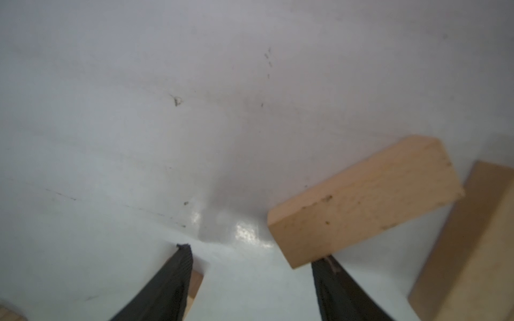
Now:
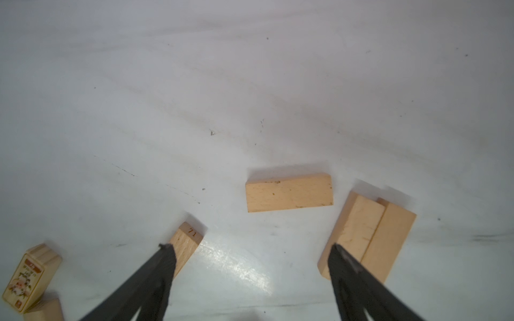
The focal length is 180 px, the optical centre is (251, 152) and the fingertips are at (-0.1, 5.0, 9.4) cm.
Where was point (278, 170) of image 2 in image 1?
[319, 154]
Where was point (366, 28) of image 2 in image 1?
out of view
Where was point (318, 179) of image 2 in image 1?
[414, 158]
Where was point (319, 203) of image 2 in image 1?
[431, 205]
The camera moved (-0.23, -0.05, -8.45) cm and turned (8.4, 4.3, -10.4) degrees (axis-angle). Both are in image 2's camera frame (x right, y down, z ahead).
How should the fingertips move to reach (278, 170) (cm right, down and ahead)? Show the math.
Same point in image 1: (319, 154)
Lens distortion: small
With the camera's turn undone = (319, 154) rotated by (-8.4, -4.3, 10.4) degrees = (301, 191)
Shift in x = 301 - 278 = 23 px
Pixels from centre = 301 - 251 = 50 px
Depth = (focal length · move right - pixels from centre · move ahead) / shift = (180 · (-0.23) - 50 · (-8.45)) / 23 = (-41.4 - (-422.5)) / 23 = 381.1 / 23 = 16.6 cm
Right of the camera = (x - centre x) · depth / focal length = (278 - 251) · 16.6 / 180 = 2.5 cm
Down from the camera = (y - centre y) · depth / focal length = (170 - 152) · 16.6 / 180 = 1.7 cm
From the fingertips = (right, down, depth) - fingertips = (2.5, 1.7, 16.6) - (-0.1, 5.0, 9.4) = (2.6, -3.3, 7.2) cm
Would the fingertips close on that exact spot? no
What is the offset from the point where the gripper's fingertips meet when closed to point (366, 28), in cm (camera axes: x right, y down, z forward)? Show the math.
Same point in image 1: out of view, so can't triangulate
Depth ≈ 15.9 cm
Right of the camera ≈ 10.2 cm
Down from the camera ≈ -10.3 cm
From the fingertips = (right, down, depth) - fingertips = (10.2, -10.3, 15.9) - (-0.1, 5.0, 9.4) = (10.3, -15.3, 6.5) cm
Would the fingertips close on that exact spot? no
